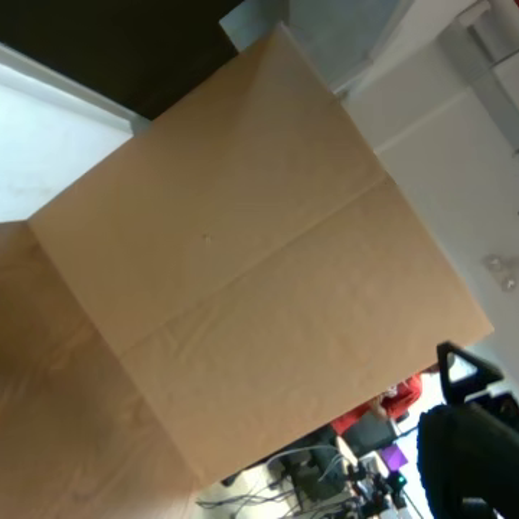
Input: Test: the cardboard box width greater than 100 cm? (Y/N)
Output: N
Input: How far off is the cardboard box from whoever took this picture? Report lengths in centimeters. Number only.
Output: 109.5
